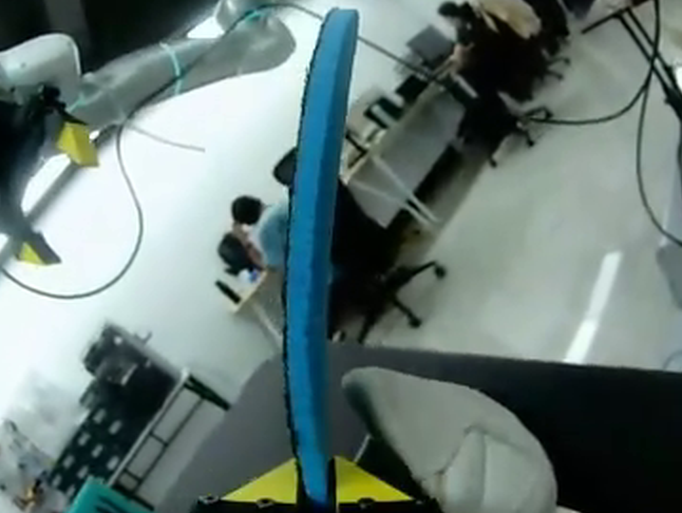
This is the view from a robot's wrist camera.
how far is it the spot at pixel (475, 18) to the insole near (318, 223)
Report lengths in centimeters. No need to be exact. Tell me briefly.
=> It comes to 336 cm.
Camera distance of the insole near (318, 223) in centimeters? No need to be exact. Tell me briefly.
=> 8 cm, roughly.
distance camera the spot at pixel (200, 18)
Report lengths in centimeters. No need to be exact. Tell me briefly.
=> 289 cm or so.
What depth does the camera see the sneaker near (479, 491) at in centimeters? No need to be exact. Tell me briefly.
=> Estimated at 10 cm.
Assess if the spot at pixel (99, 16) is at a larger distance from the camera than the spot at pixel (443, 432).
=> yes
How much greater is the camera distance to the spot at pixel (534, 225) than to the spot at pixel (113, 88) in centimeters? No need to be exact. Tell me briefly.
=> Roughly 139 cm.
Need depth of the spot at pixel (75, 175) from the camera. Report lengths in centimeters. No need to be exact. Tell me briefly.
=> About 271 cm.
